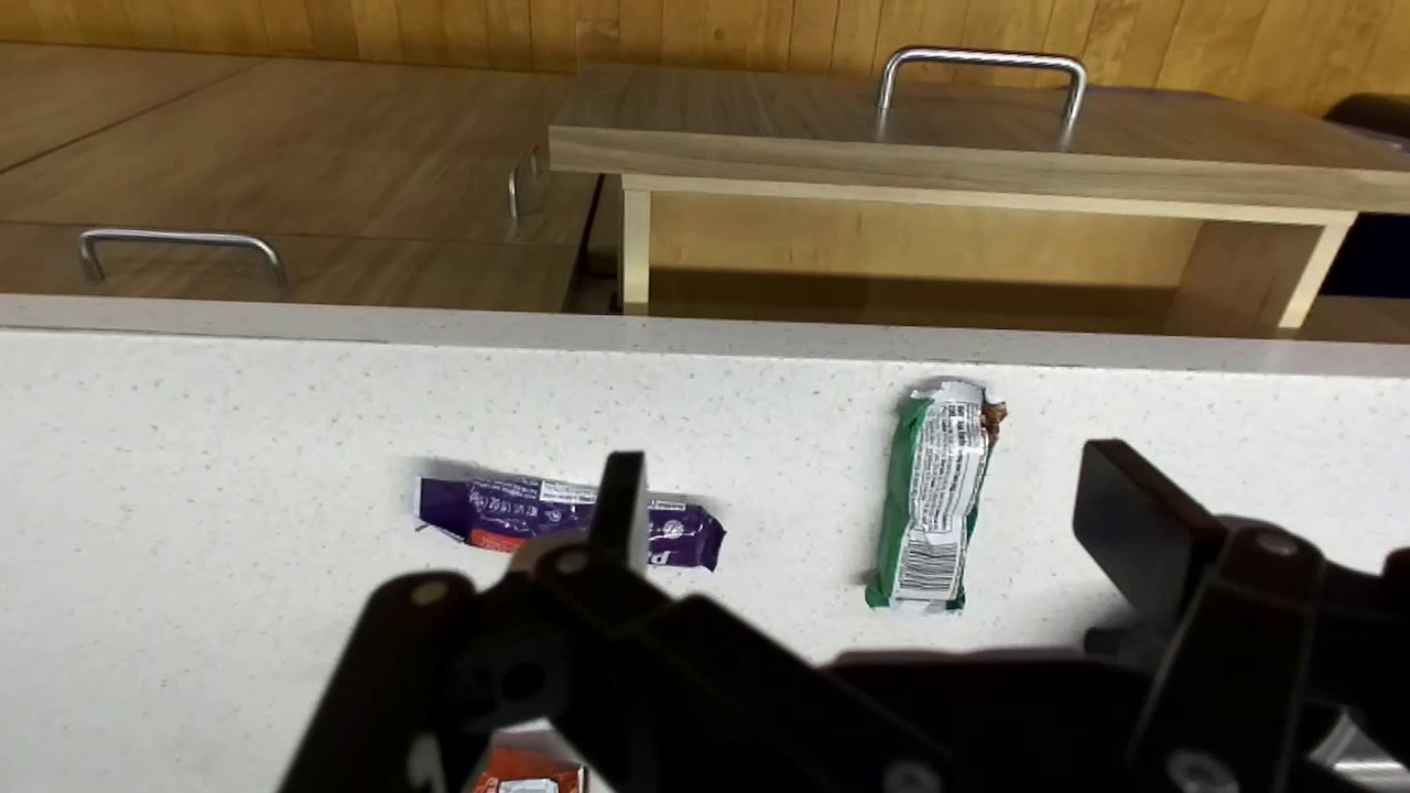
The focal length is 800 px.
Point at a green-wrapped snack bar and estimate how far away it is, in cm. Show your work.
Pixel: (952, 414)
Edge pixels: (887, 487), (977, 507)
Apparent size = √((977 − 887)² + (507 − 487)²) = 92 px
True size ≈ 4.3 cm
Depth = focal length × true size / apparent size = 800 × 4.3 / 92 = 37.4 cm
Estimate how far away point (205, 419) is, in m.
0.368
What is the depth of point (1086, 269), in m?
0.513
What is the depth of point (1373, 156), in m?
0.397
